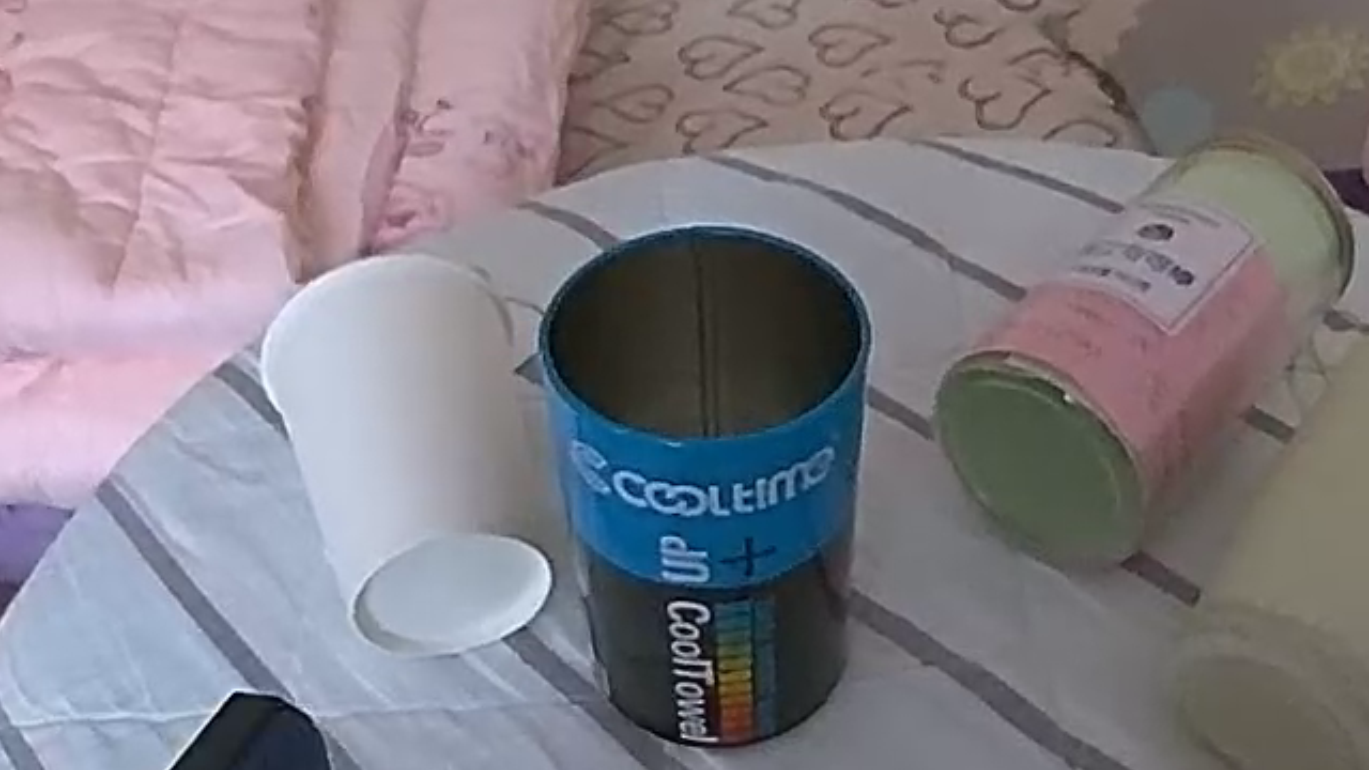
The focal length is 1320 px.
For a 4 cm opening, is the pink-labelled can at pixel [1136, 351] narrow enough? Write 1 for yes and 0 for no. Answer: 0
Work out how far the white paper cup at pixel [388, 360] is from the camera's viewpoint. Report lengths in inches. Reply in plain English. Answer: In camera coordinates, the white paper cup at pixel [388, 360] has a depth of 12.5 in.
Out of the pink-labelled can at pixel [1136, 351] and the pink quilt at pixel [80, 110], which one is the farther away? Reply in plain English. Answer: As for the pink-labelled can at pixel [1136, 351] and the pink quilt at pixel [80, 110], the farther away is the pink quilt.
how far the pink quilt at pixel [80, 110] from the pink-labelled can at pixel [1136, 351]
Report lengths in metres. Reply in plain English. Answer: The distance from the pink quilt at pixel [80, 110] to the pink-labelled can at pixel [1136, 351] is 0.881 m.
